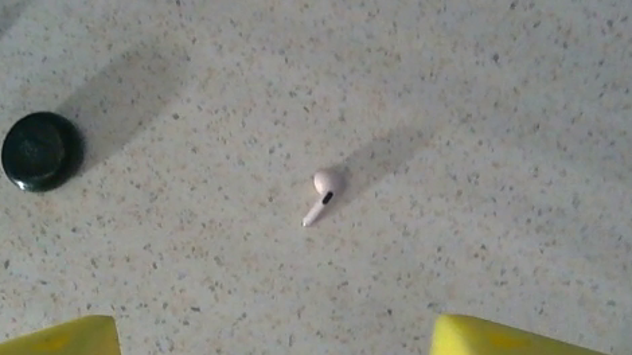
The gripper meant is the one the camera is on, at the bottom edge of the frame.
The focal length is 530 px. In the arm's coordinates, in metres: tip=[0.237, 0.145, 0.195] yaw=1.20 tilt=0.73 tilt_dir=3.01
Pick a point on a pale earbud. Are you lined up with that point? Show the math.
Pale earbud: at (320, 195)
Where the gripper would land, going straight down: (348, 297)
Error right in the picture ≈ -0.011 m
Error up in the picture ≈ 0.051 m
Picture right, in the arm's axes = (cos(yaw), sin(yaw)) = (cos(1.20), sin(1.20)) = (0.362, 0.932)
Picture up, in the arm's axes = (-sin(yaw), cos(yaw)) = (-0.932, 0.362)
Move = error right · picture right + error up · picture up = -0.011 · (0.362, 0.932) + 0.051 · (-0.932, 0.362) = (-0.052, 0.008) m
Goal = tip + move = (0.237, 0.145) + (-0.052, 0.008) = (0.185, 0.153) m
Distance to move = √((-0.052)² + 0.008²) = 0.053 m
Lined up (within 0.02 m)? 0.053 ≥ 0.02, so no
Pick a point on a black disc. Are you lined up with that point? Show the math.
Black disc: at (42, 152)
Where the gripper would land, going straight down: (348, 297)
Error right in the picture ≈ -0.174 m
Error up in the picture ≈ 0.083 m
Picture right, in the arm's axes = (cos(yaw), sin(yaw)) = (cos(1.20), sin(1.20)) = (0.362, 0.932)
Picture up, in the arm's axes = (-sin(yaw), cos(yaw)) = (-0.932, 0.362)
Move = error right · picture right + error up · picture up = -0.174 · (0.362, 0.932) + 0.083 · (-0.932, 0.362) = (-0.140, -0.132) m
Goal = tip + move = (0.237, 0.145) + (-0.140, -0.132) = (0.097, 0.013) m
Distance to move = √((-0.140)² + (-0.132)²) = 0.192 m
Lined up (within 0.02 m)? 0.192 ≥ 0.02, so no
